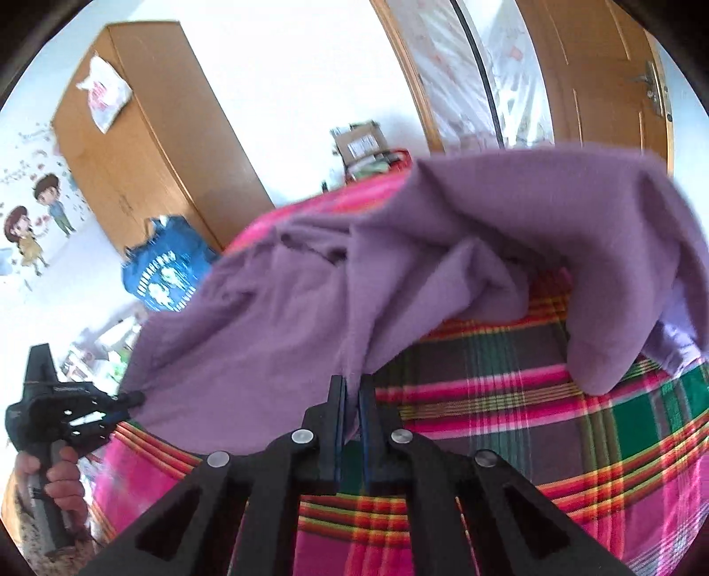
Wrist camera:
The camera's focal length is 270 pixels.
The depth gap between the surface at <177, 414> and the farther surface at <510, 138> is 96.0 cm.
The scene depth at the surface at <480, 425> is 14.2 cm.
The range from the camera to the surface at <446, 420> is 15.3 cm.
